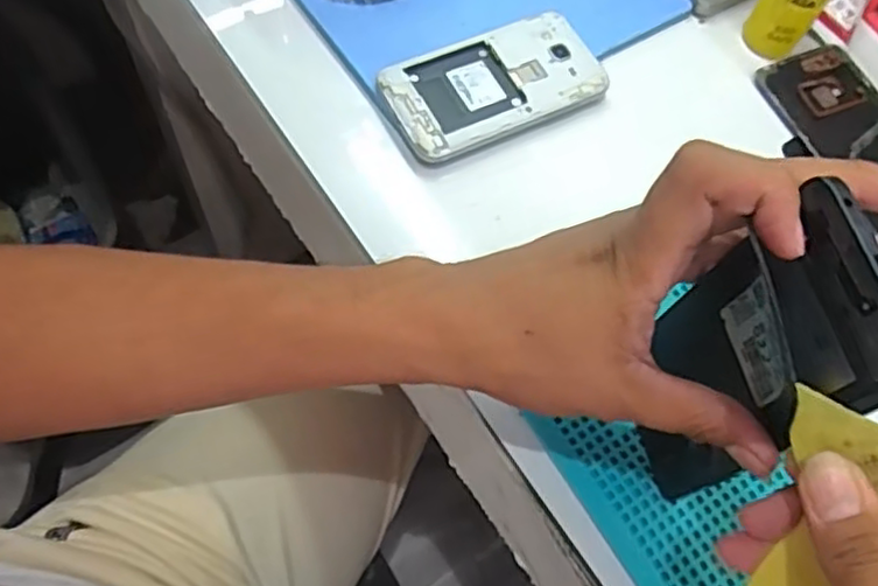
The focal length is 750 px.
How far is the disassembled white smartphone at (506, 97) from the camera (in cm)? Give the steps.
Edges: (393, 125), (587, 46)
Physical span across the line of sight ~ 12.3 cm
Apparent span = sqrt((587 - 393)**2 + (125 - 46)**2) = 209 px
Depth = focal length * physical span / apparent span = 750 * 12.3 / 209 = 44.1 cm
